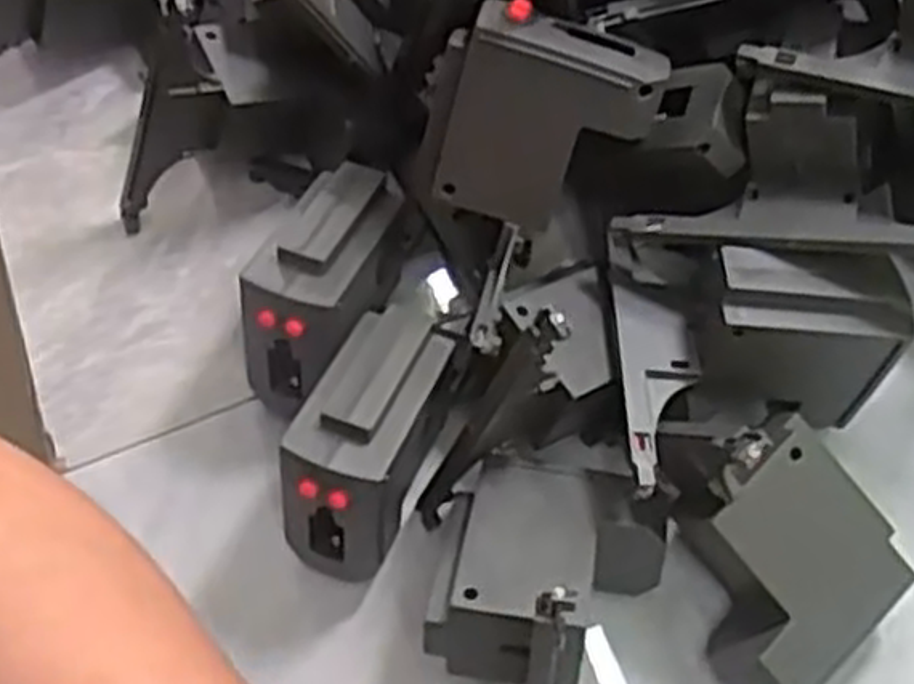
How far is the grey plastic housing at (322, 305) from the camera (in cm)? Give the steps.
Opposite edges: (401, 193), (248, 384)
True size ≈ 10.2 cm
Size in the image = √((401 - 248)² + (384 - 193)²) = 245 px
Focal length ≈ 1160 px
Depth = focal length · true size / size in the image = 1160 · 10.2 / 245 = 48.3 cm
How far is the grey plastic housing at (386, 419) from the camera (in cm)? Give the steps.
Opposite edges: (424, 291), (306, 564)
True size ≈ 11.7 cm
Size in the image = √((424 - 306)² + (564 - 291)²) = 297 px
Depth = focal length · true size / size in the image = 1160 · 11.7 / 297 = 45.7 cm
